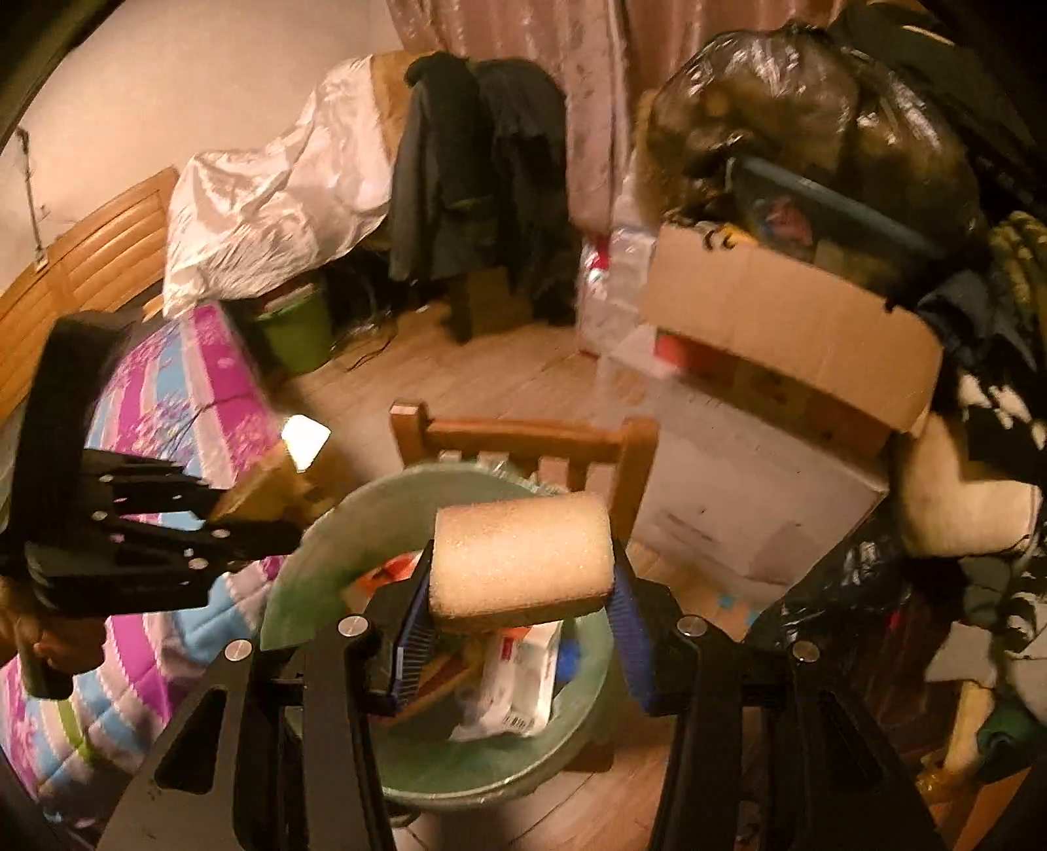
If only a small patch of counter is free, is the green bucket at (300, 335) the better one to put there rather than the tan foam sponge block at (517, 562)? no
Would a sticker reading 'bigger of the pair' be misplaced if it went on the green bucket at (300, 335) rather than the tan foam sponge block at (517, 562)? no
